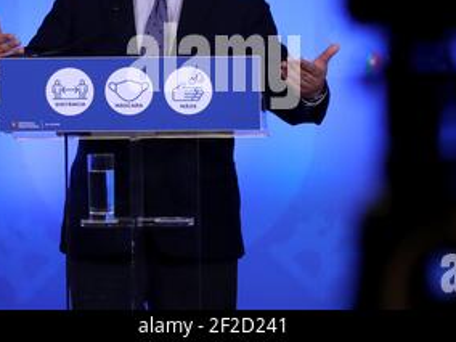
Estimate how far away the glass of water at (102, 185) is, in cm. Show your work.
Edges: (101, 153), (102, 219)
True size ≈ 21.1 cm
Size in the image = sqrt((102 - 101)^2 + (219 - 153)^2) = 66 px
Focal length ≈ 2520 px
Distance = focal length * true size / size in the image = 2520 * 21.1 / 66 = 805.6 cm
